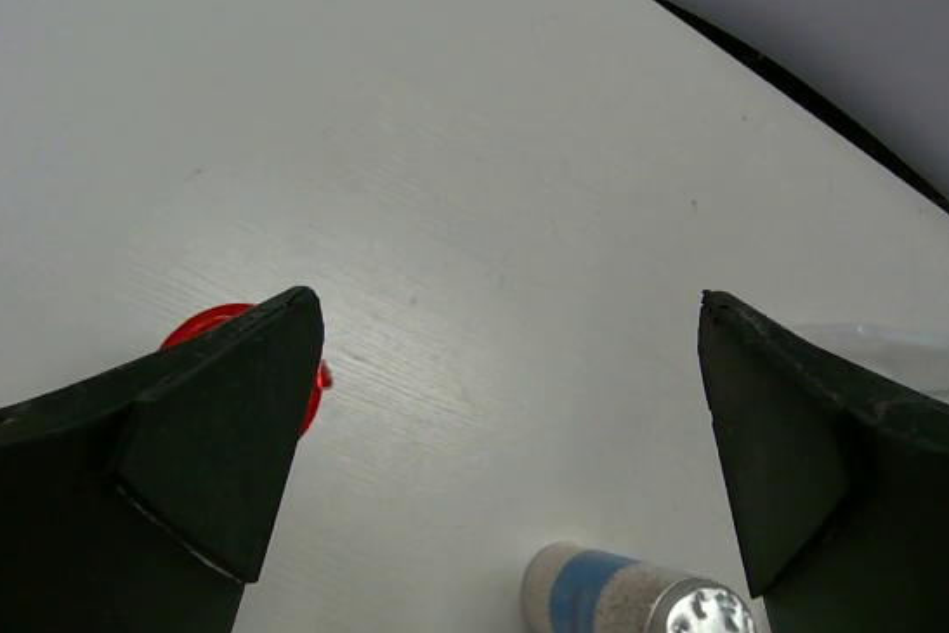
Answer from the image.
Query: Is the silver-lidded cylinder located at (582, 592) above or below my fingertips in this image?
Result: Below.
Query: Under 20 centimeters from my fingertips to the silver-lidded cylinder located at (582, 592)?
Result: No.
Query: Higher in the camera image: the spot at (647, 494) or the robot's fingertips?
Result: The robot's fingertips.
